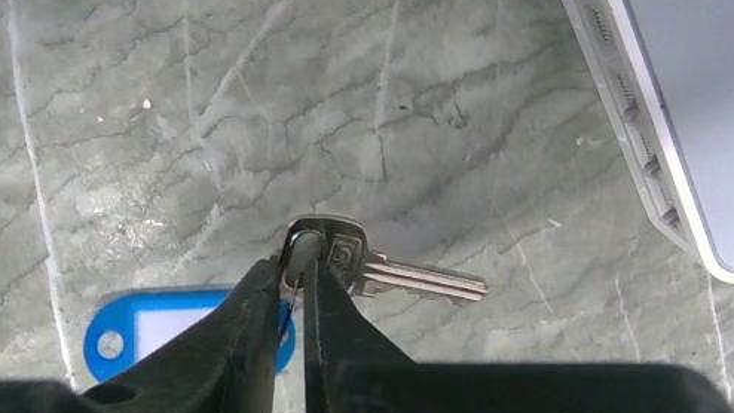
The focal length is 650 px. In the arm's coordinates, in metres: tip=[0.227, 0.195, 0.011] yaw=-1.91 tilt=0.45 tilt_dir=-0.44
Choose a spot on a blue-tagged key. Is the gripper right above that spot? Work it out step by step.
Blue-tagged key: pixel (143, 318)
Going straight down, the gripper lands at: (294, 262)
Gap right in the image ≈ -0.037 m
Gap up in the image ≈ -0.013 m
Image right, in the arm's axes = (cos(yaw), sin(yaw)) = (cos(-1.91), sin(-1.91)) = (-0.333, -0.943)
Image up, in the arm's axes = (-sin(yaw), cos(yaw)) = (0.943, -0.333)
Move = gap right × image right + gap up × image up = -0.037 × (-0.333, -0.943) + (-0.013) × (0.943, -0.333) = (0.000, 0.039) m
New position = tip + move = (0.227, 0.195) + (0.000, 0.039) = (0.227, 0.234) m
Distance to move = √(0.000² + 0.039²) = 0.039 m
Lined up (within 0.02 m)? 0.039 ≥ 0.02, so no
